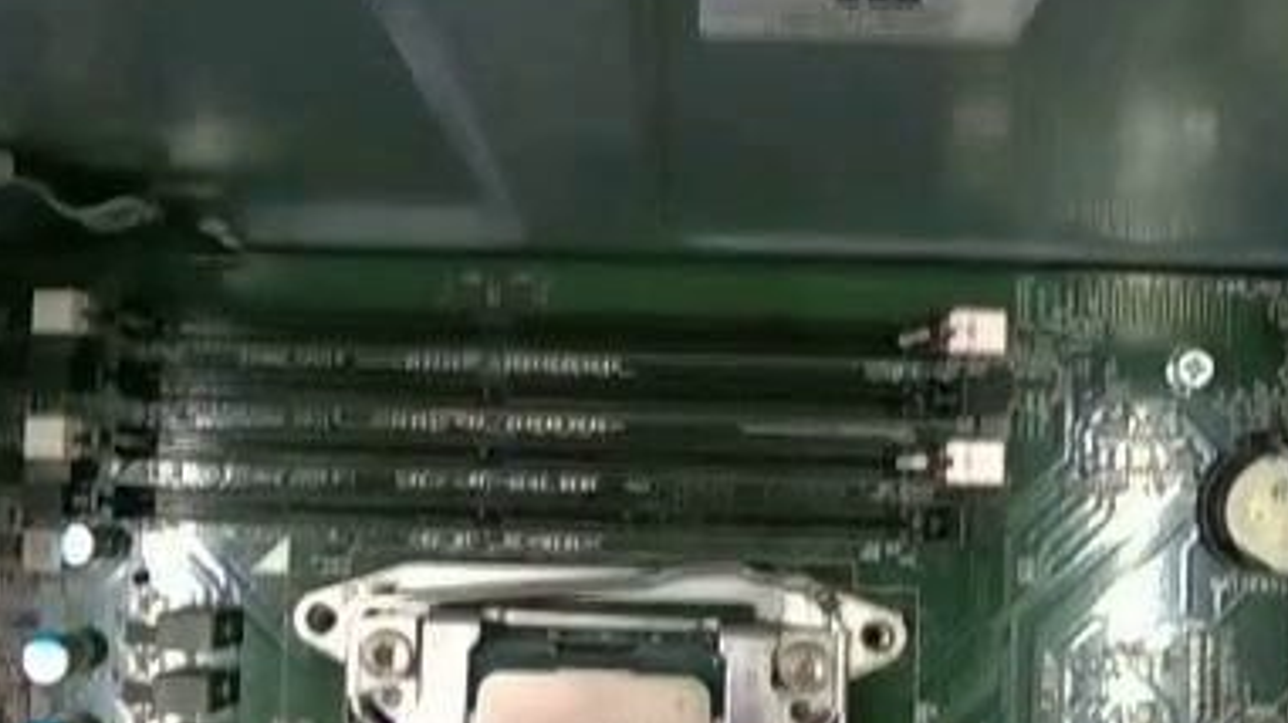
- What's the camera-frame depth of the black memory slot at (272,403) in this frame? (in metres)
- Around 0.229 metres.
